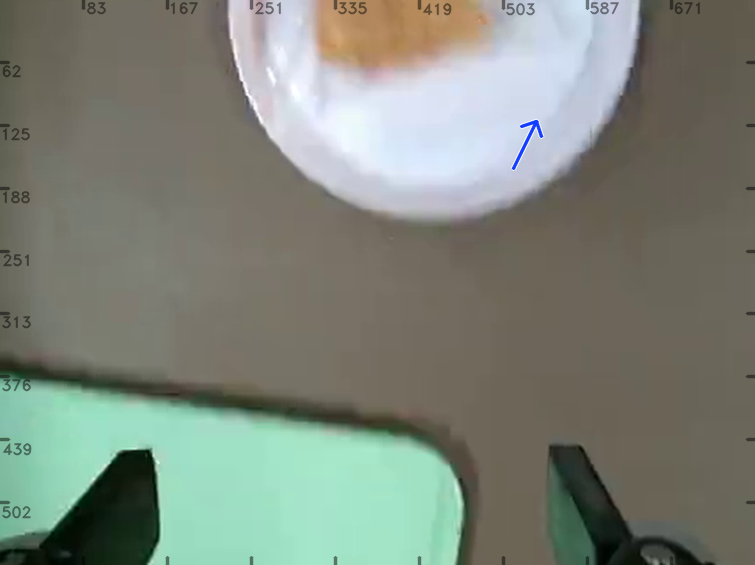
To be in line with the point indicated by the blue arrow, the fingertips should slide 74 mm right.
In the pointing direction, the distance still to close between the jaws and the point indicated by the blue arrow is 177 mm.
